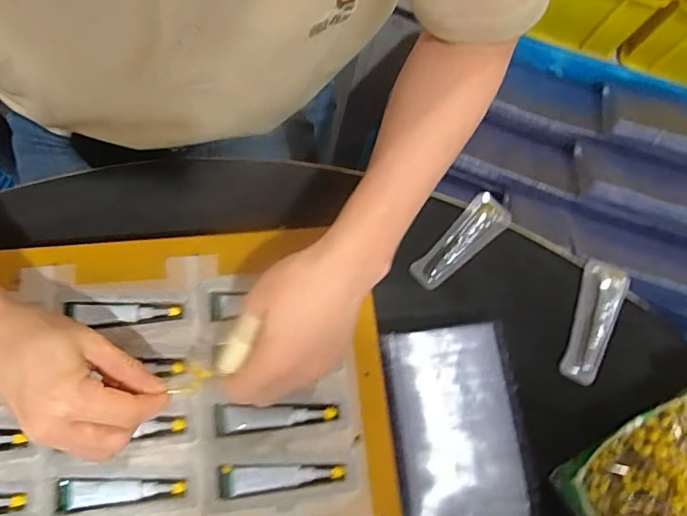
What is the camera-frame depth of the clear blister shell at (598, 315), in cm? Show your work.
Opposite edges: (610, 265), (580, 385)
True span parallel to the image plane: about 10.5 cm
Span in the image = sqrt((610 - 580)^2 + (385 - 265)^2) = 124 px
Focal length: about 510 px
Distance = focal length * true span / span in the image = 510 * 10.5 / 124 = 43.2 cm
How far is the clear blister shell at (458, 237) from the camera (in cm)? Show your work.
Opposite edges: (418, 284), (499, 202)
True span parallel to the image plane: about 10.2 cm
Span in the image = sqrt((499 - 418)^2 + (284 - 202)^2) = 115 px
Distance = focal length * true span / span in the image = 510 * 10.2 / 115 = 45.2 cm
